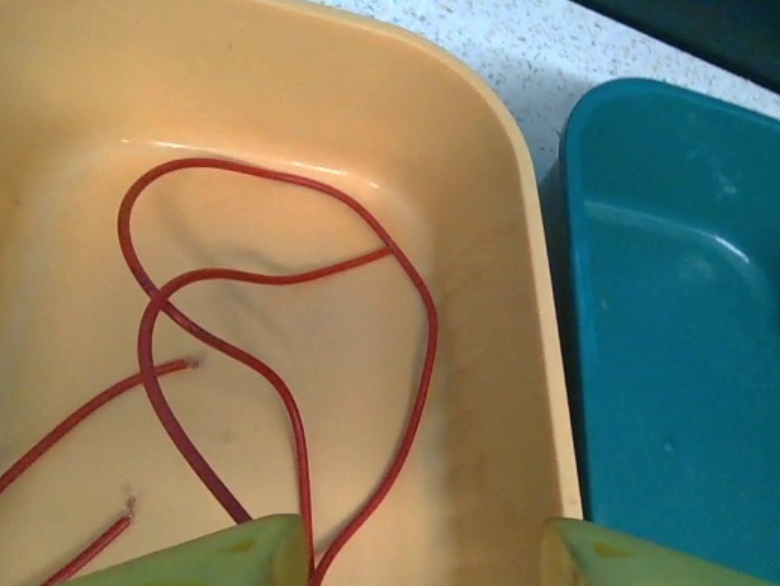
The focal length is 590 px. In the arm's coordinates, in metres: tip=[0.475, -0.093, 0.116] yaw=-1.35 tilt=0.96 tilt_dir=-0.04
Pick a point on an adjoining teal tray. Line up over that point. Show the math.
Adjoining teal tray: at (723, 244)
Spot straight below the gripper: (313, 575)
Offset right in the picture: about 0.185 m
Offset up in the picture: about 0.153 m
Picture right, in the arm's axes = (cos(yaw), sin(yaw)) = (cos(-1.35), sin(-1.35)) = (0.219, -0.976)
Picture up, in the arm's axes = (-sin(yaw), cos(yaw)) = (0.976, 0.219)
Move = offset right * picture right + offset up * picture up = 0.185 * (0.219, -0.976) + 0.153 * (0.976, 0.219) = (0.190, -0.147) m
New position = tip + move = (0.475, -0.093) + (0.190, -0.147) = (0.665, -0.240) m
Length of the move = sqrt(0.190^2 + (-0.147)^2) = 0.240 m
Lined up before the move (within 0.02 m)? 0.240 >= 0.02, so no
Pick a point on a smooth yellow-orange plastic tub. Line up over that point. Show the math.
Smooth yellow-orange plastic tub: at (77, 79)
Spot straight below the gripper: (313, 575)
Offset right in the picture: about -0.090 m
Offset up in the picture: about 0.136 m
Picture right, in the arm's axes = (cos(yaw), sin(yaw)) = (cos(-1.35), sin(-1.35)) = (0.219, -0.976)
Picture up, in the arm's axes = (-sin(yaw), cos(yaw)) = (0.976, 0.219)
Move = offset right * picture right + offset up * picture up = -0.090 * (0.219, -0.976) + 0.136 * (0.976, 0.219) = (0.113, 0.118) m
New position = tip + move = (0.475, -0.093) + (0.113, 0.118) = (0.588, 0.025) m
Length of the move = sqrt(0.113^2 + 0.118^2) = 0.163 m
Lined up before the move (within 0.02 m)? 0.163 >= 0.02, so no
